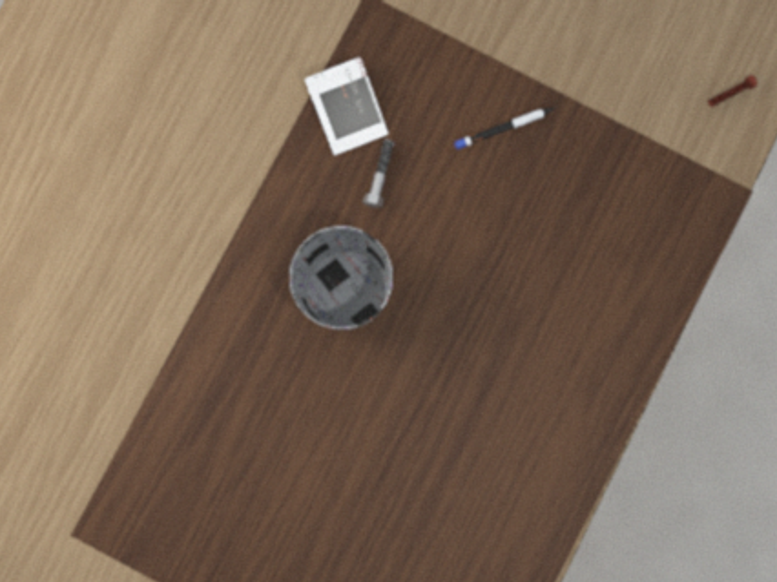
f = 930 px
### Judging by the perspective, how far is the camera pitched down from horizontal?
82°

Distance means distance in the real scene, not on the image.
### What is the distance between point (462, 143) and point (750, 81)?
275 millimetres

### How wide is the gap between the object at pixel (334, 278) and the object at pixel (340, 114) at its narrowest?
92 millimetres

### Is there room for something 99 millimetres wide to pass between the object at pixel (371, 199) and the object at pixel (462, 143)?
No

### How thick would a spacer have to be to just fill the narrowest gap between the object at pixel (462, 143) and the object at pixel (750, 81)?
144 millimetres

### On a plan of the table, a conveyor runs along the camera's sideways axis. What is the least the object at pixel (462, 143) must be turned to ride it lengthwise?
21°

